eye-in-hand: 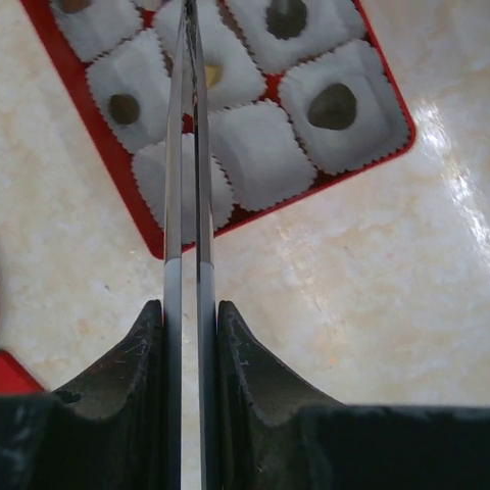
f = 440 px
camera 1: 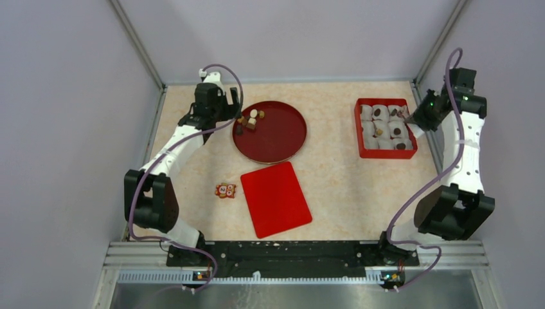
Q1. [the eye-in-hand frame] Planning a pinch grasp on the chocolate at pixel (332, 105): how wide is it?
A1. Approximately 3.2 cm.

